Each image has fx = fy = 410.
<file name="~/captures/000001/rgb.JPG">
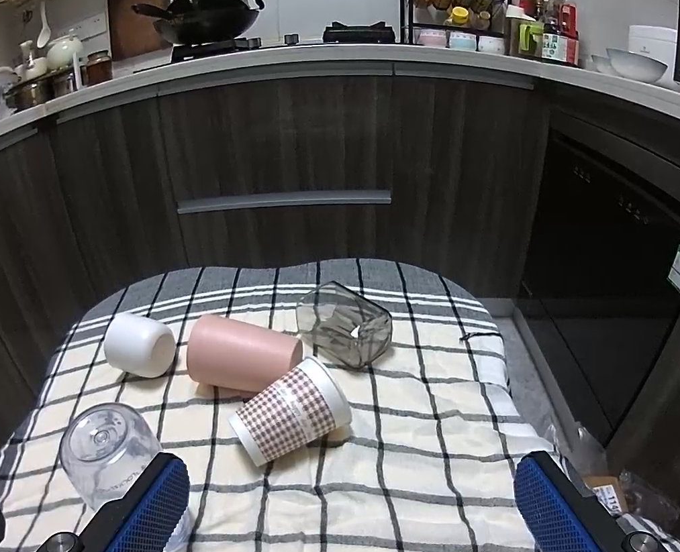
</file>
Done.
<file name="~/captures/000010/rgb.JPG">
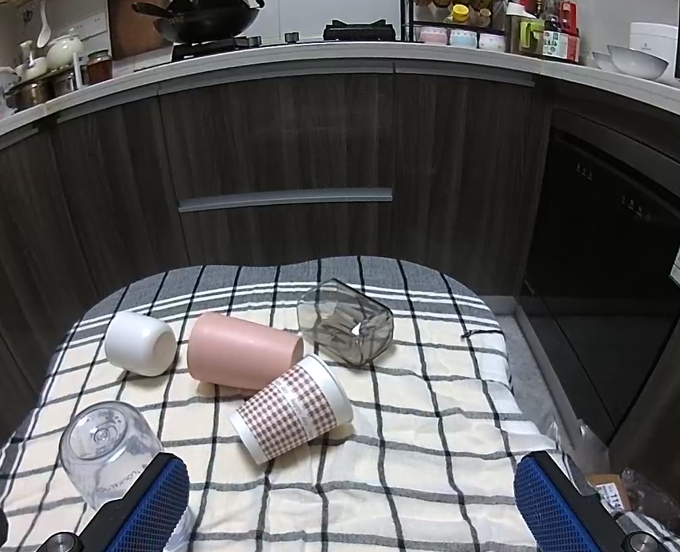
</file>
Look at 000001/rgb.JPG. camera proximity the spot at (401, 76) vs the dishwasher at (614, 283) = dishwasher at (614, 283)
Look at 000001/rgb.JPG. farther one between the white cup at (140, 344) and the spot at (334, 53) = spot at (334, 53)
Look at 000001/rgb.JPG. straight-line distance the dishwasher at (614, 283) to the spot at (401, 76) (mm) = 665
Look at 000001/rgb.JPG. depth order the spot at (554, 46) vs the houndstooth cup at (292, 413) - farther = spot at (554, 46)
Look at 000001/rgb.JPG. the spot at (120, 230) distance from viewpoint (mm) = 1125
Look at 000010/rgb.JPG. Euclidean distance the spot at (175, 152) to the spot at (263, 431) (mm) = 927
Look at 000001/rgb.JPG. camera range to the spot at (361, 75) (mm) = 921
